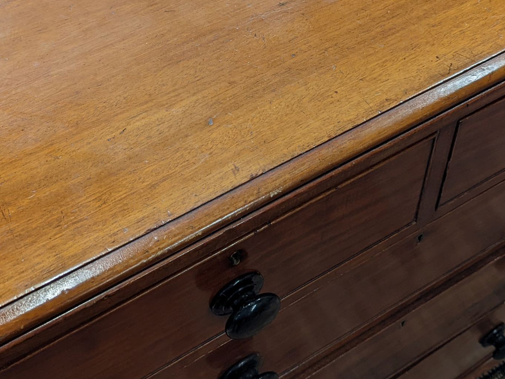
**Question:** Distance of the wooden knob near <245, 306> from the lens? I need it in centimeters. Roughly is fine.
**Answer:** I'd say 81 cm.

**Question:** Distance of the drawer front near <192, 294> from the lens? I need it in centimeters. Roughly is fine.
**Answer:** I'd say 78 cm.

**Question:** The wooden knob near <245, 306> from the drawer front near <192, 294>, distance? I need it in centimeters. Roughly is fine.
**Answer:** ~6 cm

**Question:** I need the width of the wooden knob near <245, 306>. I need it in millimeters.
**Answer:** It measures about 54 mm.

